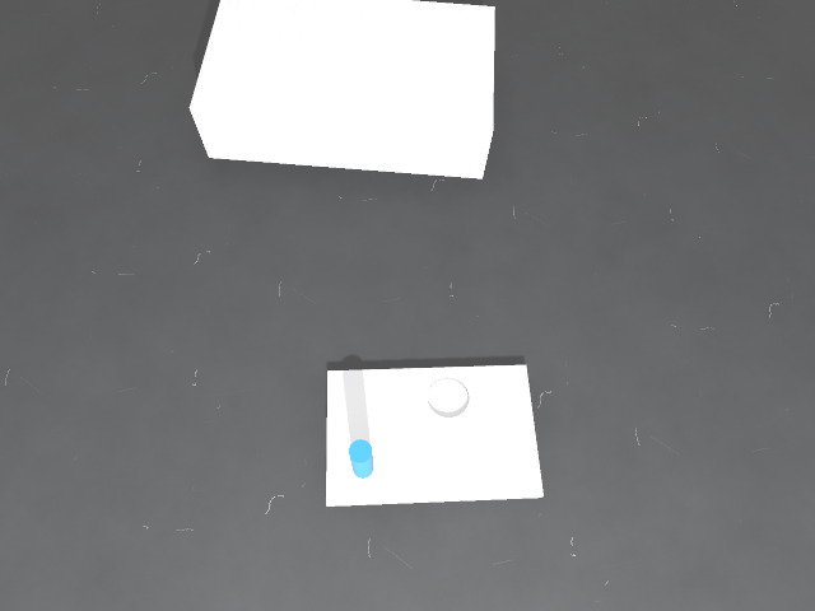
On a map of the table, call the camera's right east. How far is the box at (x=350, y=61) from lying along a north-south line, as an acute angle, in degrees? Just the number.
90
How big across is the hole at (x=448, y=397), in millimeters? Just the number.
33
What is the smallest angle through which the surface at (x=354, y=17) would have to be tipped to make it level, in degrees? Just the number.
0
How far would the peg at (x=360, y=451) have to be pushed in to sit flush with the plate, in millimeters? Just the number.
55
